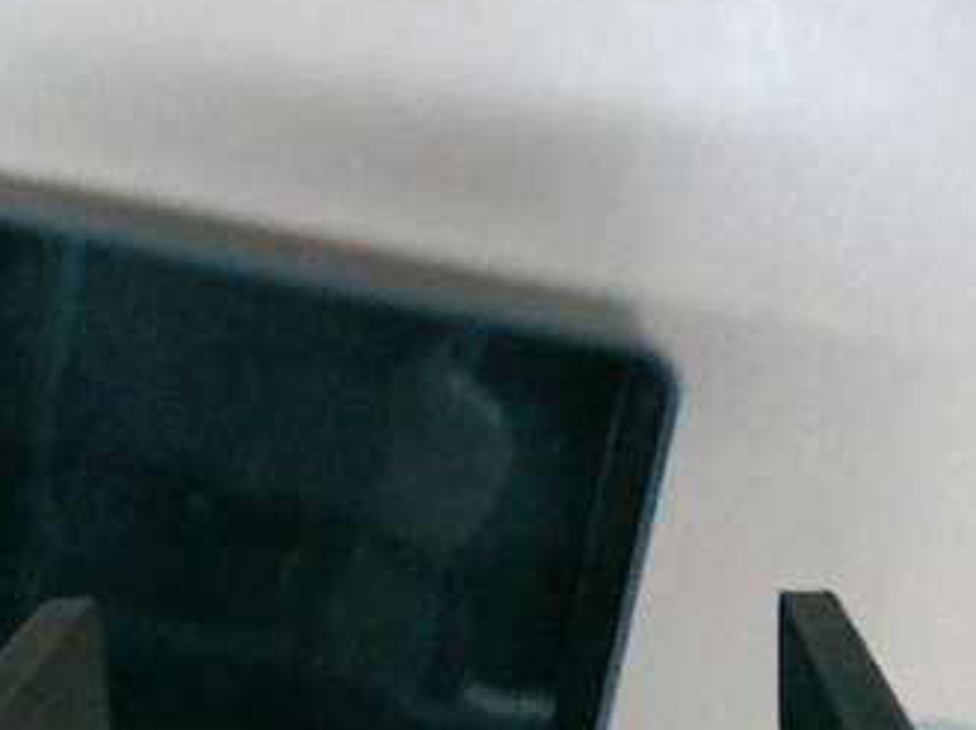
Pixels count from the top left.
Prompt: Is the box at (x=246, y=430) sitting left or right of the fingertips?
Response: Left

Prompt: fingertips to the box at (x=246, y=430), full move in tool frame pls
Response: Left: 93 mm, then down: 64 mm, then forward: 279 mm

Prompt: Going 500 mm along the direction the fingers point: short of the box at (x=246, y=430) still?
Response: No

